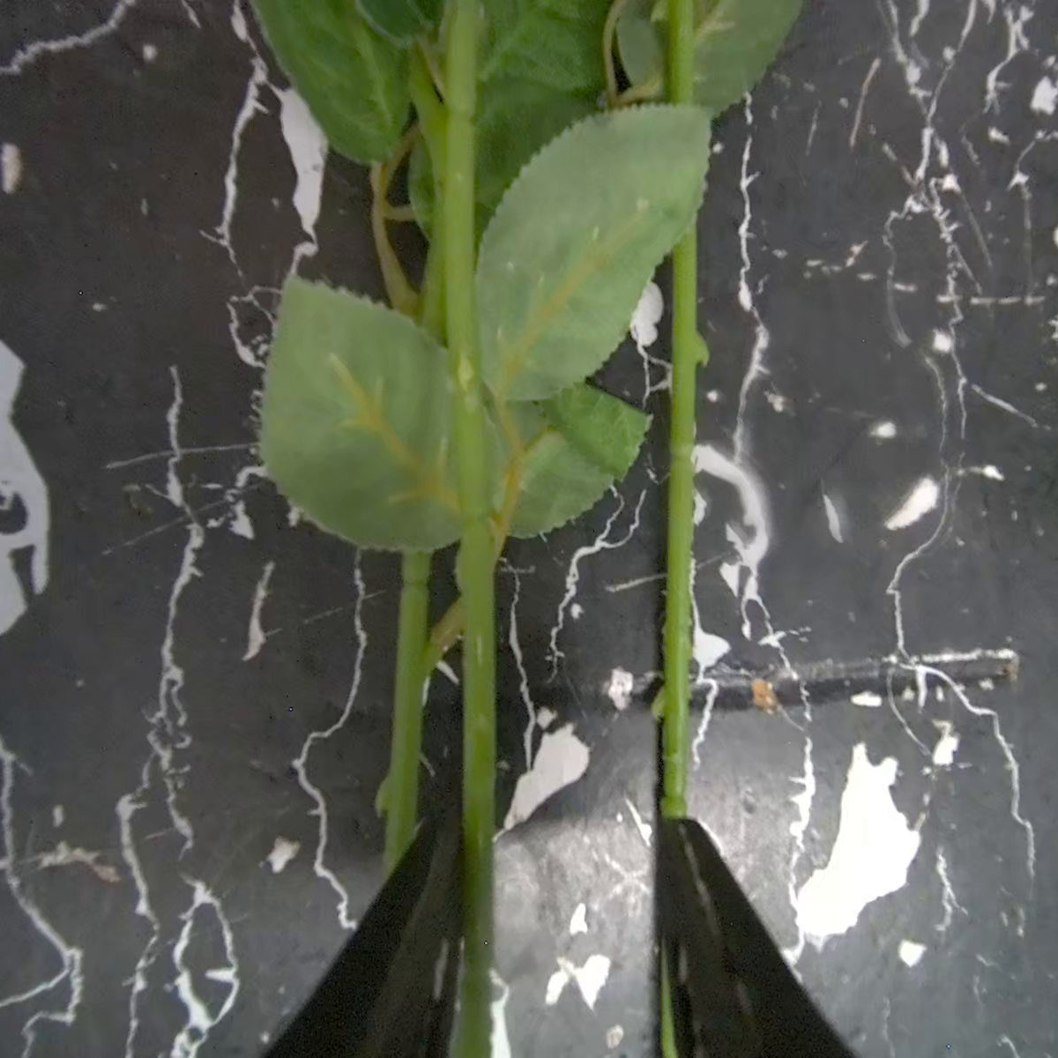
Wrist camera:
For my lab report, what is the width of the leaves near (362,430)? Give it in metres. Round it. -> About 0.03 metres, judging by the image.
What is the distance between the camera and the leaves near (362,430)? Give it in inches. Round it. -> Roughly 4 inches from the viewpoint.
